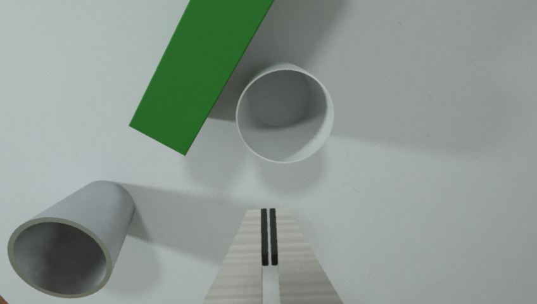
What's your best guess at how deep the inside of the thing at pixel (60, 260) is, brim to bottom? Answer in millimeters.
79 mm

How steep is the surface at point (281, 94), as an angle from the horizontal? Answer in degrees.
0°

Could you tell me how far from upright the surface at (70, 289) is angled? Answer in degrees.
7°

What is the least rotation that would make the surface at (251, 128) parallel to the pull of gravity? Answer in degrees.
3°

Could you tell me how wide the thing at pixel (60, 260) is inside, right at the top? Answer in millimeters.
71 mm

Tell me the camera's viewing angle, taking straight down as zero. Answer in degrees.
22°

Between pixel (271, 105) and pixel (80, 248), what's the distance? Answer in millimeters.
228 mm

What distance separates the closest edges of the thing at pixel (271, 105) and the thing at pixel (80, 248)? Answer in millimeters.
136 mm

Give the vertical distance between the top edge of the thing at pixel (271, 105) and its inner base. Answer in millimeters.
76 mm

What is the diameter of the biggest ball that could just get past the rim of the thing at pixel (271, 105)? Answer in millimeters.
66 mm

